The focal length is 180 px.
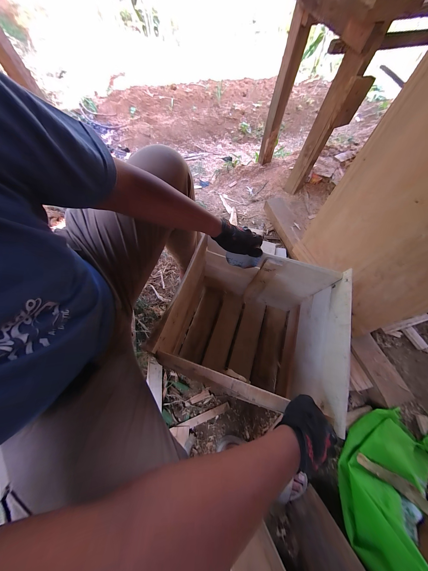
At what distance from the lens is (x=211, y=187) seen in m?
1.591

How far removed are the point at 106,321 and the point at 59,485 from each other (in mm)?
225

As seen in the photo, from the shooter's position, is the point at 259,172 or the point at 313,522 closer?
the point at 313,522

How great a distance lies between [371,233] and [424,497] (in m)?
0.835

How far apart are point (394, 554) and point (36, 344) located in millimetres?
872

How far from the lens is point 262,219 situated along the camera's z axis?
112.4 cm

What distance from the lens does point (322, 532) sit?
1.603 ft

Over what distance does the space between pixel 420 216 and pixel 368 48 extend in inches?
30.56

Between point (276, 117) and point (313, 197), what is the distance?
57.7 centimetres

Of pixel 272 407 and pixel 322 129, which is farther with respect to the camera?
pixel 322 129

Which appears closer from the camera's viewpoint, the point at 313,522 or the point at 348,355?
the point at 348,355

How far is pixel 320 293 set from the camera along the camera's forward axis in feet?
1.930

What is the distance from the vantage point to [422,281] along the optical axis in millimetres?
473

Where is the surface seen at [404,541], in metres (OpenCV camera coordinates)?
(0.470, 0.631, 0.443)

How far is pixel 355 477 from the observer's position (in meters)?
0.551

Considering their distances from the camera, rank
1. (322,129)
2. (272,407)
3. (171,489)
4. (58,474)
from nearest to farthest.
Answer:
(171,489) < (58,474) < (272,407) < (322,129)

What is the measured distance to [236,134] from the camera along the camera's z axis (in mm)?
2220

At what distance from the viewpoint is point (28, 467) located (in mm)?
244

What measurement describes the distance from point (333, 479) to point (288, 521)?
0.633 feet

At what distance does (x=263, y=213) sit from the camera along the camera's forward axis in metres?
1.156

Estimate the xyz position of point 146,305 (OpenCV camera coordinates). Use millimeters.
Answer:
(-298, 86, 790)

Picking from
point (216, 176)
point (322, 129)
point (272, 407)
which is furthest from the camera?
point (216, 176)

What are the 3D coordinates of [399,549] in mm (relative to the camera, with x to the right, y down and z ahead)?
(438, 624, 424)
